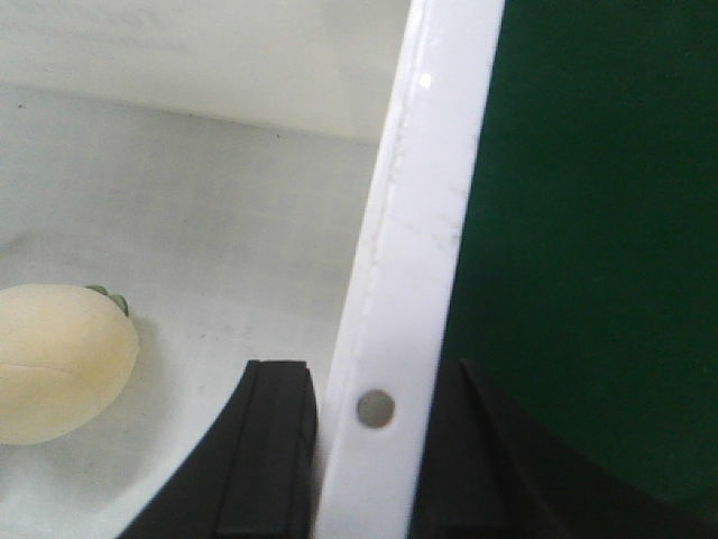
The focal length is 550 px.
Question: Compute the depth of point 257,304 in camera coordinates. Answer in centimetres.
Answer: 30.6 cm

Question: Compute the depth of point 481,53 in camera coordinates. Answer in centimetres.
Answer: 10.7 cm

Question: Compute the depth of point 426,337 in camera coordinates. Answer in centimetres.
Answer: 9.3 cm

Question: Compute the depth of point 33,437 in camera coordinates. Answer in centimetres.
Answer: 27.4 cm

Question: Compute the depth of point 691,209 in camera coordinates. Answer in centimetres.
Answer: 35.1 cm

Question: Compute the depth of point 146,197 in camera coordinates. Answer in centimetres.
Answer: 32.6 cm

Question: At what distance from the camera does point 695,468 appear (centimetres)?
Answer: 31.1 cm

